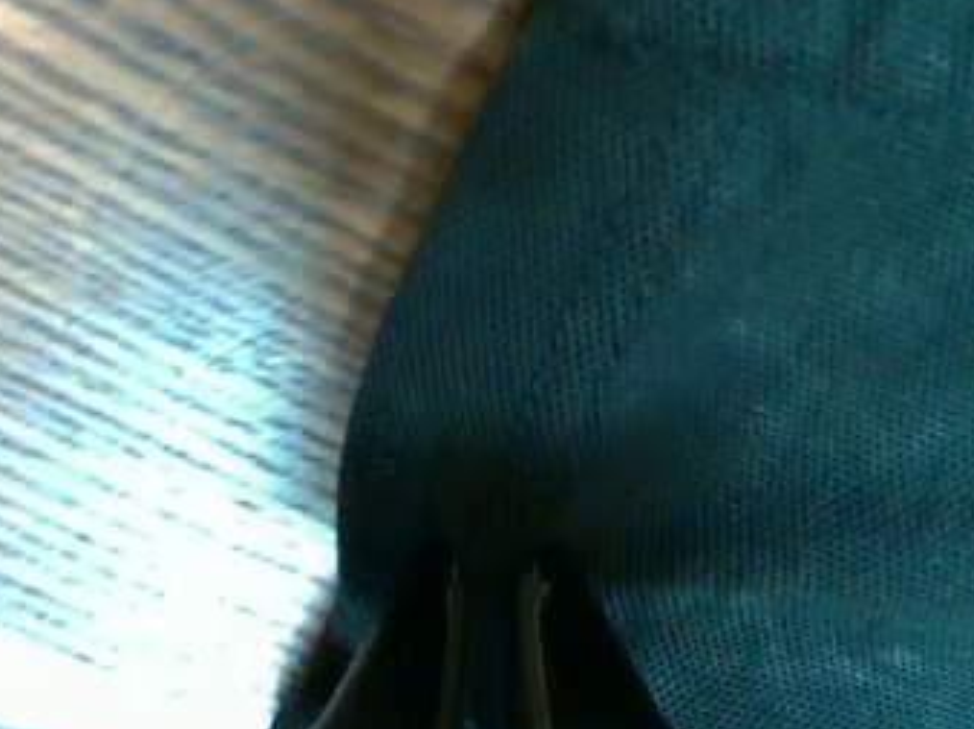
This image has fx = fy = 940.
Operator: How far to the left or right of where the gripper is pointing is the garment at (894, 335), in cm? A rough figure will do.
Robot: 4 centimetres right, more or less.
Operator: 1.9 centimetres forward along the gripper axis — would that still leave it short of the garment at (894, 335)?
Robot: No.
